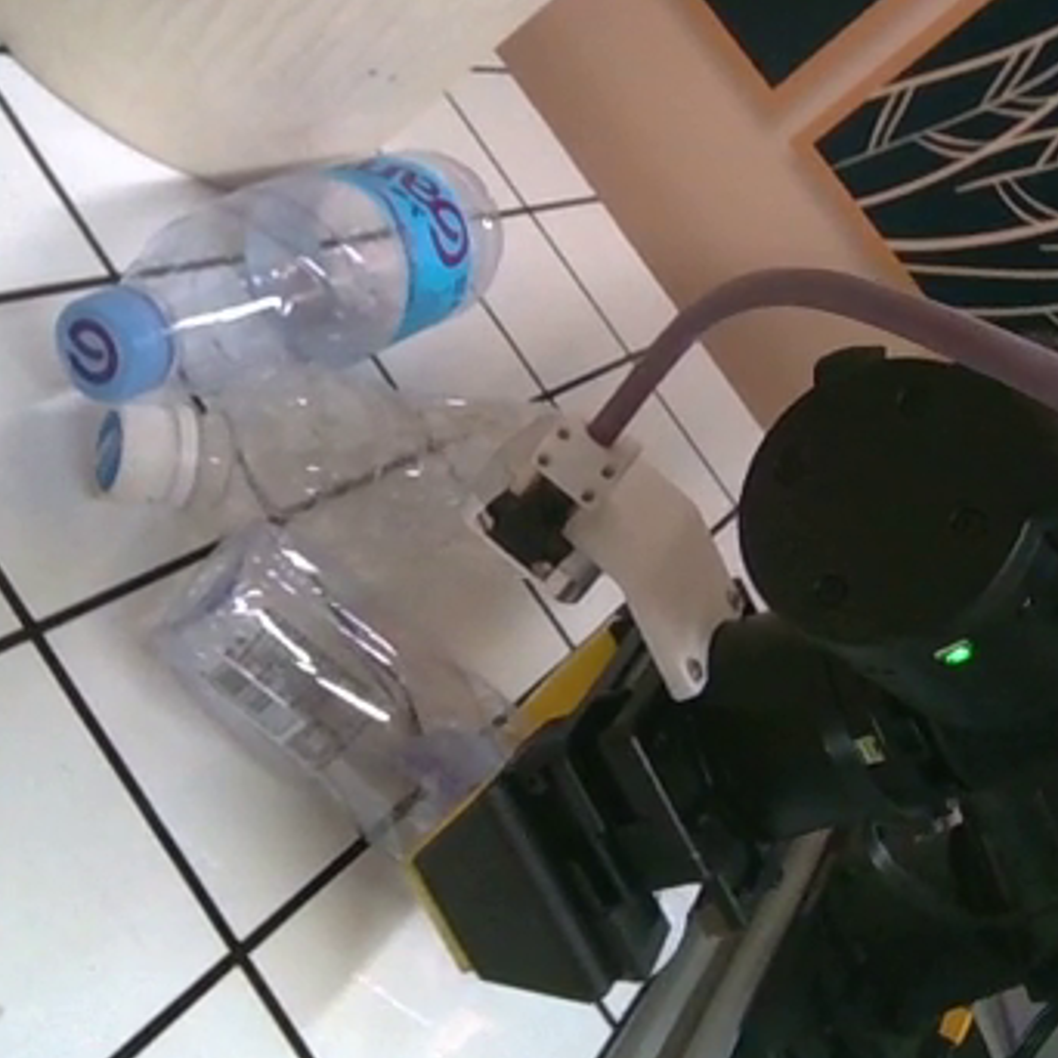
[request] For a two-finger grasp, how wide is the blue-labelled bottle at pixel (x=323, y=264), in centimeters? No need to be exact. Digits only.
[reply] 6
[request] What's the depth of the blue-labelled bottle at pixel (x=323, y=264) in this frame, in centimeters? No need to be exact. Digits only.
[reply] 41
